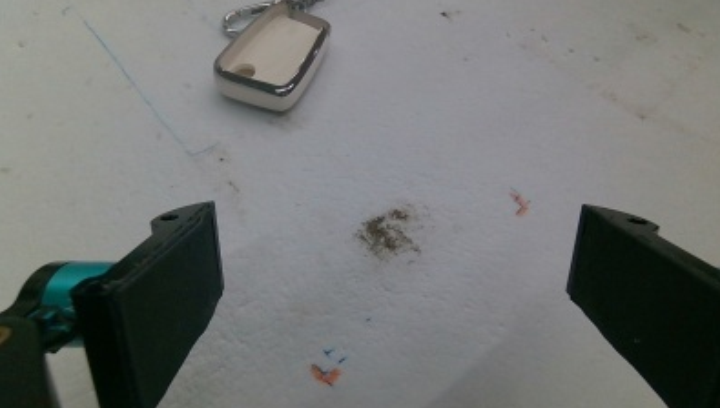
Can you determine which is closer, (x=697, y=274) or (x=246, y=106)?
(x=697, y=274)

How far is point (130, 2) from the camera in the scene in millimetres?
228

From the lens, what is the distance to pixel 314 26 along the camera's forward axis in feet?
0.672

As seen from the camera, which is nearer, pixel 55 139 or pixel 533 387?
pixel 533 387

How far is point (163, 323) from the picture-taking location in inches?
2.77

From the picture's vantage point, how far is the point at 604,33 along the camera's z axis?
236 mm

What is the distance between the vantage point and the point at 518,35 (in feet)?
0.751

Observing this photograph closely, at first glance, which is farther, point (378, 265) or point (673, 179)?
point (673, 179)

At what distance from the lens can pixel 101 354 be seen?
0.197 ft

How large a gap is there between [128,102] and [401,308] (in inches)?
6.09

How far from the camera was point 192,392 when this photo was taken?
0.115 meters

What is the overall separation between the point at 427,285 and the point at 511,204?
5.1 centimetres

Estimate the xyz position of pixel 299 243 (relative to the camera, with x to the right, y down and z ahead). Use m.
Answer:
(-0.022, 0.014, 0.145)

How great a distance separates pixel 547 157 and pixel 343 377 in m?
0.128

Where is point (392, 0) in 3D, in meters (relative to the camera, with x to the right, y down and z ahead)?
(0.020, -0.126, 0.243)

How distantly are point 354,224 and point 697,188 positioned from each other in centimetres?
14.9

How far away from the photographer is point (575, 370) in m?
0.125
